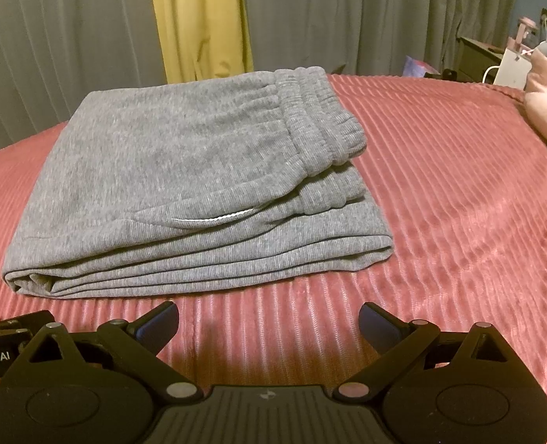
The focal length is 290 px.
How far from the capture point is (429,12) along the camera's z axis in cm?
85.7

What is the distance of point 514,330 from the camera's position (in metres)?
0.156

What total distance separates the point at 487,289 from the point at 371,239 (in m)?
0.107

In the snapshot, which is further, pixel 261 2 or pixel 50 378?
pixel 261 2

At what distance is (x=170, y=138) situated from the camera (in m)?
0.256

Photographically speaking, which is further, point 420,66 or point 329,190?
point 420,66

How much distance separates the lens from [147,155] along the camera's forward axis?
23.7 centimetres

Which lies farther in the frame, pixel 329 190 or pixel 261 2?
pixel 261 2

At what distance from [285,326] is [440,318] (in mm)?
108

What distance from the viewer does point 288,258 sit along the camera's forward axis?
201mm

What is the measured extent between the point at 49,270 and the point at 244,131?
19.2 cm

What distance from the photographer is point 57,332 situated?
0.210 feet

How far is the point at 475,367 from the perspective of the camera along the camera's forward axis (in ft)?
0.169

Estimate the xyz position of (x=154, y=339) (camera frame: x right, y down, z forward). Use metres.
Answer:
(-0.046, 0.044, 0.099)

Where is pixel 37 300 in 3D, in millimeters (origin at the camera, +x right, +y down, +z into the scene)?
(-211, 65, 191)

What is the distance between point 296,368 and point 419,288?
4.01 inches

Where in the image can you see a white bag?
(510, 66)

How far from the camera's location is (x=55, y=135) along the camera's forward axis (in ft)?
1.286
